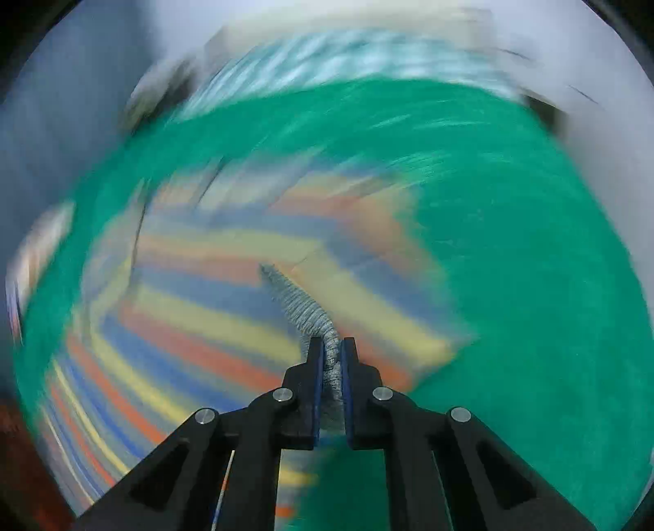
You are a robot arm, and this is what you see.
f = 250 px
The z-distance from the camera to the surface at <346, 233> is 0.212m.
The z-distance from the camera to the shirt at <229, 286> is 0.201m.
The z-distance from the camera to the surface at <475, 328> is 0.154m.
